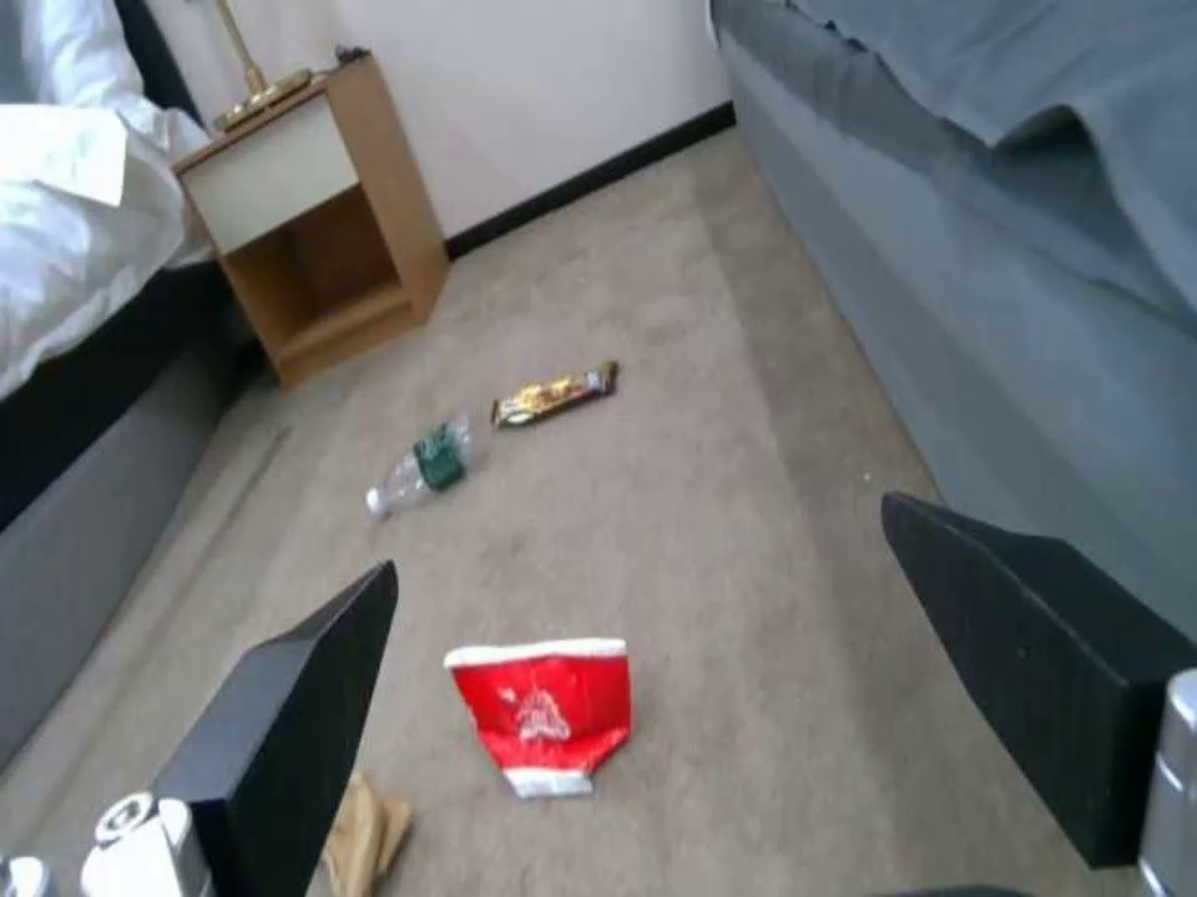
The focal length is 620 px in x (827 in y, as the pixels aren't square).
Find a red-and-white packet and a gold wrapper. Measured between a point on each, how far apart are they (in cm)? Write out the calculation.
Red-and-white packet: at (550, 702), depth ≈ 50.5 cm
Gold wrapper: at (538, 400), depth ≈ 94.0 cm
Gap in the image plane ≈ 21.4 cm
Depth gap = 94.0 - 50.5 = 43.5 cm
Distance = √(gap in the image plane² + depth gap²) = √(21.4² + 43.5²) = 48.5 cm
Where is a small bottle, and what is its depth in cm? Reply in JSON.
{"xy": [450, 450], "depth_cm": 87.5}
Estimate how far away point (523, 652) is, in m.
0.51
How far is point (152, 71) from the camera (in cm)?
145.2
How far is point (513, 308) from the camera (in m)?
1.28
